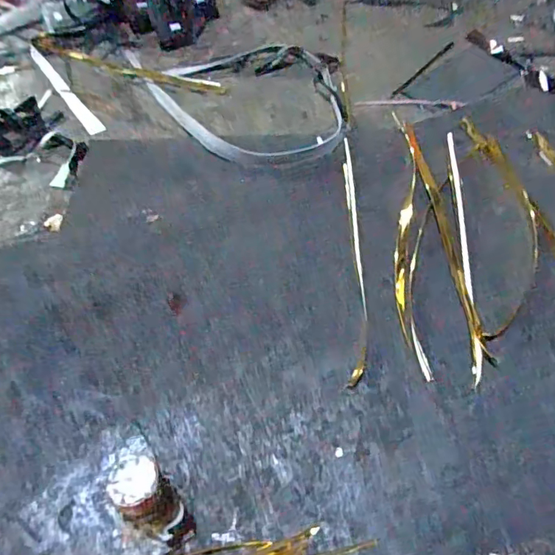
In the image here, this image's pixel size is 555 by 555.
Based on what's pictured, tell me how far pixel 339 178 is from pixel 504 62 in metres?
0.49

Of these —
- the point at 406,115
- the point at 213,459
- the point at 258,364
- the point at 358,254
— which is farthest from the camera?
the point at 406,115

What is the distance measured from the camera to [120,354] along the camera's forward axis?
2.273 ft

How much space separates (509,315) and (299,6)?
0.91 m

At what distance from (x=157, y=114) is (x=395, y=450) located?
787 millimetres

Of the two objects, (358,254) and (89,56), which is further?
(89,56)

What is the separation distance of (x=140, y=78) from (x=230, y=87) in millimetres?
206

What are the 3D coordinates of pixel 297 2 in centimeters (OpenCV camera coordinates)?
(4.9, -67.5, 116.4)

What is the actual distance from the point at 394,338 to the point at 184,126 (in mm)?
610

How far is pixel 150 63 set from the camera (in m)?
1.07

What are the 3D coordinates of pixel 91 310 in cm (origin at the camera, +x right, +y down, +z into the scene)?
(-28.8, 5.1, 73.3)

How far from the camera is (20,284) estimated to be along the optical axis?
29.03 inches

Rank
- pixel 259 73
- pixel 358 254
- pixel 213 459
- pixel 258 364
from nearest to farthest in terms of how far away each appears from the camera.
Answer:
pixel 213 459, pixel 258 364, pixel 358 254, pixel 259 73

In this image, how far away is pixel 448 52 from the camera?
106.5 centimetres

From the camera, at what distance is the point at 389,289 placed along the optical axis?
715 mm

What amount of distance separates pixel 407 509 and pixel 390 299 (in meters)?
0.28

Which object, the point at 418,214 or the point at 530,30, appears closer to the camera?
the point at 418,214

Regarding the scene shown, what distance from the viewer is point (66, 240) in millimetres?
790

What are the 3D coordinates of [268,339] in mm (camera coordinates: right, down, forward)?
(-14, 91, 699)

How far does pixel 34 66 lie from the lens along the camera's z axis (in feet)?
3.43

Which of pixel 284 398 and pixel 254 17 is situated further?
pixel 254 17

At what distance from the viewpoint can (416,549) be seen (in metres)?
0.56

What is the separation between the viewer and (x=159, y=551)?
0.55 meters
